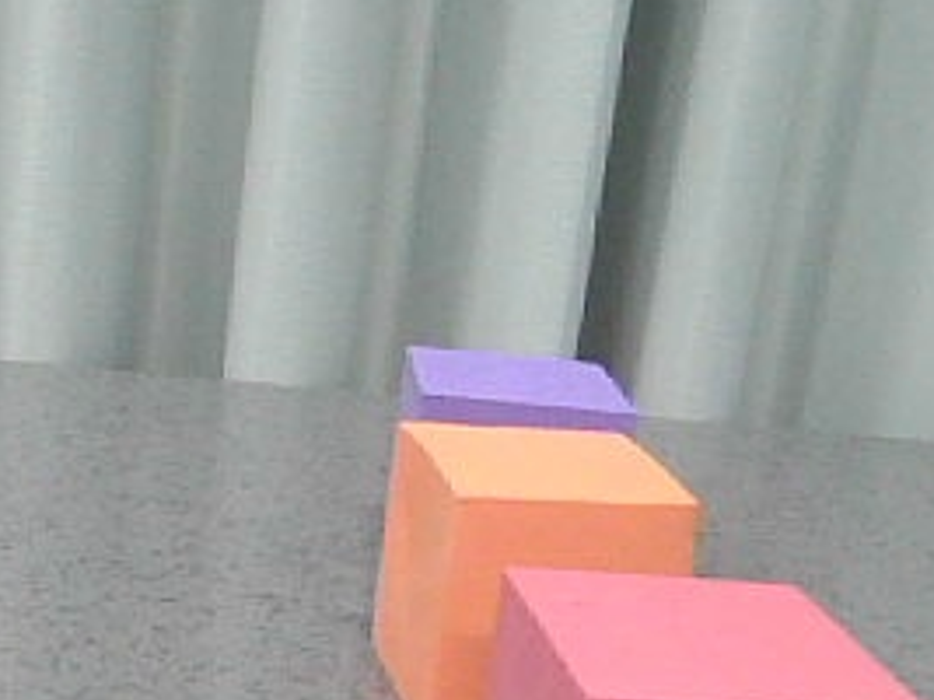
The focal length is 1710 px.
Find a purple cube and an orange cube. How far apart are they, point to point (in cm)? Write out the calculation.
Purple cube: pixel (449, 386), depth ≈ 48.1 cm
Orange cube: pixel (480, 502), depth ≈ 37.8 cm
Gap across the image ≈ 3.1 cm
Depth gap = 48.1 − 37.8 = 10.3 cm
Total distance = √(gap across the image² + depth gap²) = √(3.1² + 10.3²) = 10.8 cm
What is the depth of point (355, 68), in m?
0.686
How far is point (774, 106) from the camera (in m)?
0.698
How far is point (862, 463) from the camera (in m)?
0.679
